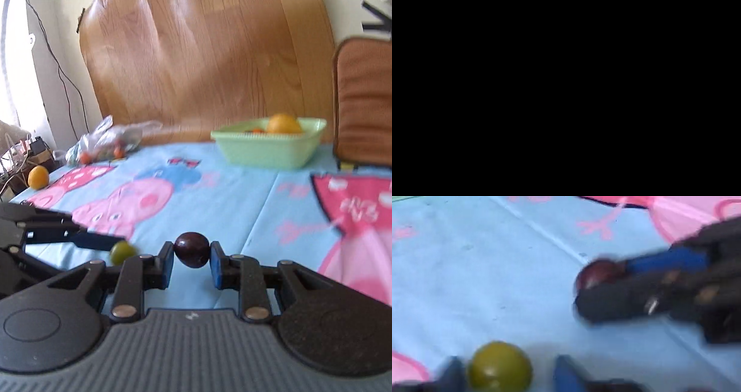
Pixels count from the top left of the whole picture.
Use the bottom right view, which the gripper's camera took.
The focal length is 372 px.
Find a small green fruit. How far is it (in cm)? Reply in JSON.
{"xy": [499, 372], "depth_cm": 14.1}
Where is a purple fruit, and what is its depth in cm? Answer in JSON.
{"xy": [597, 274], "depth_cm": 16.5}
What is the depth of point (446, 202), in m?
0.307
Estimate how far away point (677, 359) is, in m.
0.163
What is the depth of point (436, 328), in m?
0.188
